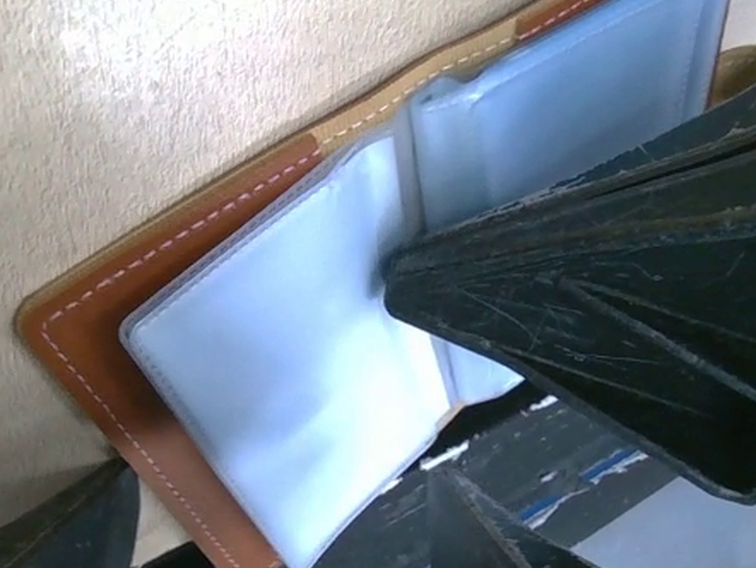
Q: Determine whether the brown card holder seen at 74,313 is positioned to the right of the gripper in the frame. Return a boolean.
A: False
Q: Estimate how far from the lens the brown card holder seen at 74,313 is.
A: Roughly 117 millimeters
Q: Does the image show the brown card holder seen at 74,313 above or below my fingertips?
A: Above
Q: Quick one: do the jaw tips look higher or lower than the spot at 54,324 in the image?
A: Lower
